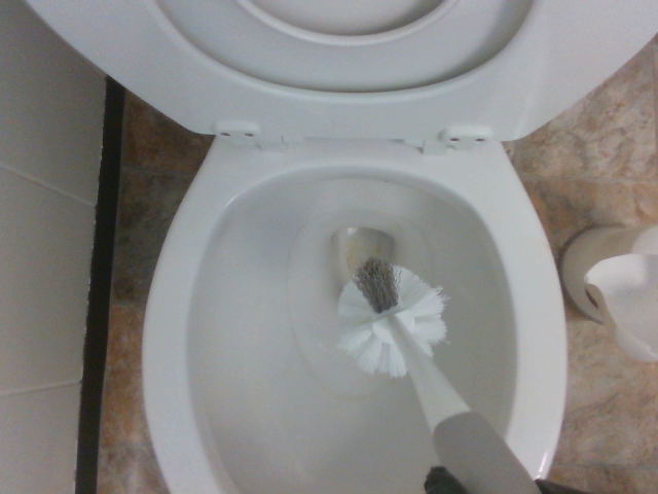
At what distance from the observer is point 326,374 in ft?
2.276

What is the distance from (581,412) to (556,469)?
0.276 feet

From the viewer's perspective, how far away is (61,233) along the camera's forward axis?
0.766 metres

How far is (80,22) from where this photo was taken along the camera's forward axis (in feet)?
1.255

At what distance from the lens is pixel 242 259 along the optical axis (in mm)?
630

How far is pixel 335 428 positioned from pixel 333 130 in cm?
32.7

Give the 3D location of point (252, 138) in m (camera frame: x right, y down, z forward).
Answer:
(-0.065, -0.085, 0.518)

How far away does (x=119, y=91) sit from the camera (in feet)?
3.044

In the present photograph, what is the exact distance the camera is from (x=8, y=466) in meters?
0.674

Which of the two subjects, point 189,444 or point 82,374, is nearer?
point 189,444

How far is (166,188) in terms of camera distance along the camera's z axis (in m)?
0.943

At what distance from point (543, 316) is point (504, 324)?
1.29 inches

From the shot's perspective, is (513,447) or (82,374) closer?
(513,447)

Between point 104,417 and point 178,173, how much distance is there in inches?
14.57

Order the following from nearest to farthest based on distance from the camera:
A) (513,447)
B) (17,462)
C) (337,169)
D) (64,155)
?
(513,447) < (337,169) < (17,462) < (64,155)

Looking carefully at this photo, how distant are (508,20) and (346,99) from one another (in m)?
0.128

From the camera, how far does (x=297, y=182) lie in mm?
591

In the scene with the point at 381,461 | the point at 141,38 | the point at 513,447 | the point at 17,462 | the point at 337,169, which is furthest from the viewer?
the point at 17,462

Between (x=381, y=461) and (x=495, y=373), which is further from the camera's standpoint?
(x=381, y=461)

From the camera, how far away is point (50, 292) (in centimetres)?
74.8

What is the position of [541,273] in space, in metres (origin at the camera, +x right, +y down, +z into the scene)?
(0.175, 0.027, 0.522)

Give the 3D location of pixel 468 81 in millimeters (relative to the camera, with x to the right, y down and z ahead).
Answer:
(92, -107, 421)

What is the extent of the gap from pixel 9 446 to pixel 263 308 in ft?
1.020
